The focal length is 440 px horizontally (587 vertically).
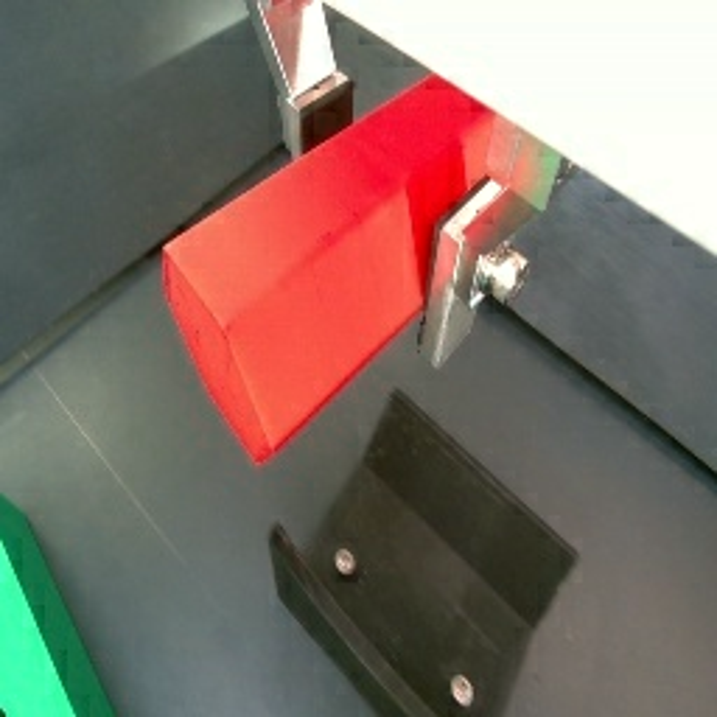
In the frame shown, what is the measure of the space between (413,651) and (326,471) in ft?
0.299

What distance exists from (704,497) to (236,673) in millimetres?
306

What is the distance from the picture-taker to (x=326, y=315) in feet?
0.358

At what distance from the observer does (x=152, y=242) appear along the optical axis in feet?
1.096

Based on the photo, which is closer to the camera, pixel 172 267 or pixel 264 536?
pixel 172 267

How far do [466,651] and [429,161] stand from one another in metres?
0.193

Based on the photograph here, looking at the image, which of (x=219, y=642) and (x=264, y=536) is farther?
(x=264, y=536)

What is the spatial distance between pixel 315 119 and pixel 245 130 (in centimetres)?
26.6

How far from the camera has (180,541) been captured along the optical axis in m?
0.249

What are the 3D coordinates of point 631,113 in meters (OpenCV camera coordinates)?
(0.039, -0.026, 0.061)

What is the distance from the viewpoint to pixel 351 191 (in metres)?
0.117

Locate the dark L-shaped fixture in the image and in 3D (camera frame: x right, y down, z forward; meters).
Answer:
(427, 583), at (0.043, 0.093, 0.243)

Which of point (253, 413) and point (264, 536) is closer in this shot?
point (253, 413)

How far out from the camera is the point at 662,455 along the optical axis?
0.988 ft

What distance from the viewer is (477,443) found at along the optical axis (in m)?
0.293

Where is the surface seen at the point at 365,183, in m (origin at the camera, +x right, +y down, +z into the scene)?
(0.004, -0.036, 0.119)

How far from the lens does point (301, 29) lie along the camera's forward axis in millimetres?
131

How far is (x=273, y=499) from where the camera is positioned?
0.867ft
